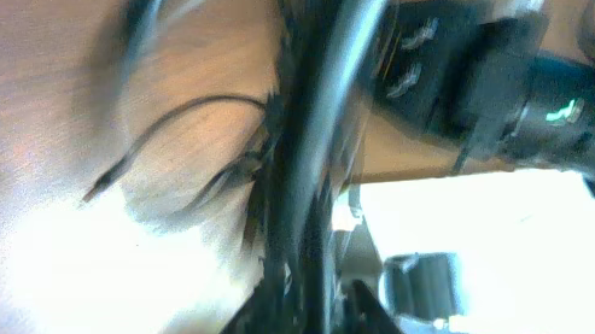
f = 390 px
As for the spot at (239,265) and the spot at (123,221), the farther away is the spot at (239,265).
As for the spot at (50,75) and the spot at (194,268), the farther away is the spot at (194,268).
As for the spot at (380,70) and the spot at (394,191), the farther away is the spot at (394,191).
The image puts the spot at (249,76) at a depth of twenty-two inches.
